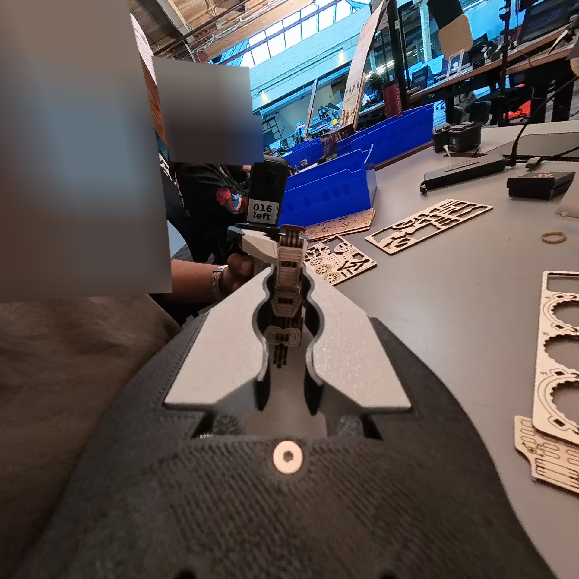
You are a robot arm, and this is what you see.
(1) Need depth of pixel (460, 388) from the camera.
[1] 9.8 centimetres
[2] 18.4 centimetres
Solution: [2]
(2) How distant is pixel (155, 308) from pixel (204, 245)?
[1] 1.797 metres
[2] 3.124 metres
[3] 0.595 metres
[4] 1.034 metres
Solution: [4]
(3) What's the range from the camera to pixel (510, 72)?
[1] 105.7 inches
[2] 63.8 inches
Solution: [2]
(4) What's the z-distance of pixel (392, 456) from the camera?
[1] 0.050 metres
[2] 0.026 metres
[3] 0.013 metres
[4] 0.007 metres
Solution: [1]
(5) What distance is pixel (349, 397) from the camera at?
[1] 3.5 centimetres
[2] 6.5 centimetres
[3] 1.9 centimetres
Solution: [2]
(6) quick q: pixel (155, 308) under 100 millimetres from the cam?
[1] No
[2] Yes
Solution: [1]
